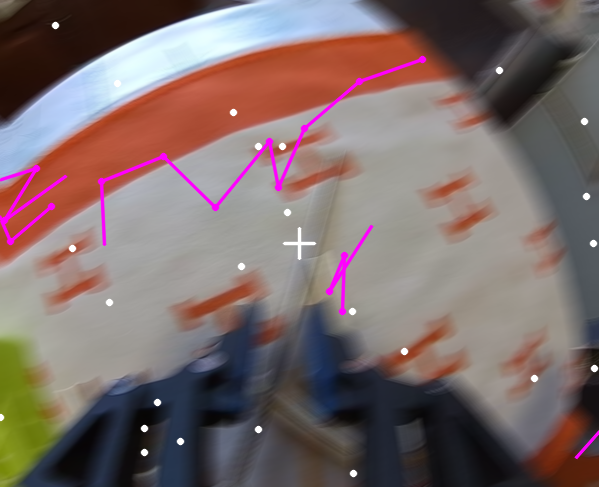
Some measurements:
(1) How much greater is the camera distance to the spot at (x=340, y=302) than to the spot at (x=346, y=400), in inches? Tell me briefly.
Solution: About 3.3 inches.
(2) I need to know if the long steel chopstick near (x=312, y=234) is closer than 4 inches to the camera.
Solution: Nope.
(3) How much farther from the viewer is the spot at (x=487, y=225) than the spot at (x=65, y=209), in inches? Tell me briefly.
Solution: Close to 1.3 inches.
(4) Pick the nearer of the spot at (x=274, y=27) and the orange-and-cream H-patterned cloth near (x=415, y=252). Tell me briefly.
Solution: The orange-and-cream H-patterned cloth near (x=415, y=252) is nearer.
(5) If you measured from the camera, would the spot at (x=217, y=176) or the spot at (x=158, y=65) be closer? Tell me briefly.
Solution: Closer: the spot at (x=217, y=176)
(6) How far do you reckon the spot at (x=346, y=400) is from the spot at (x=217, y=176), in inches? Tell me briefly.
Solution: approx 5.7 inches
